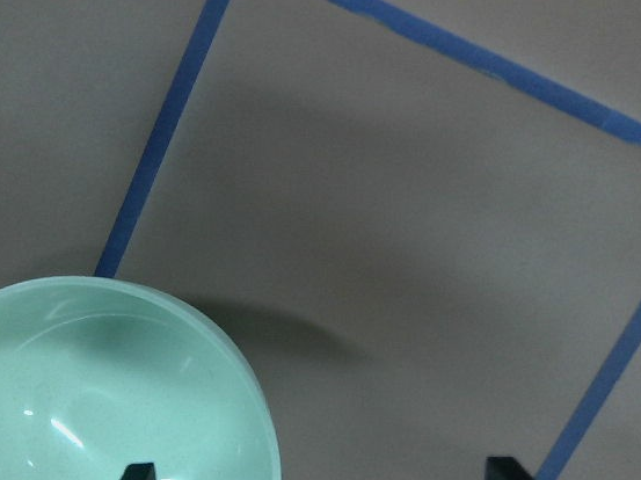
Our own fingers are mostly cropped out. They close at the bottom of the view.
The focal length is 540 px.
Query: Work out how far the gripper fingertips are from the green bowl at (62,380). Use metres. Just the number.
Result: 0.147
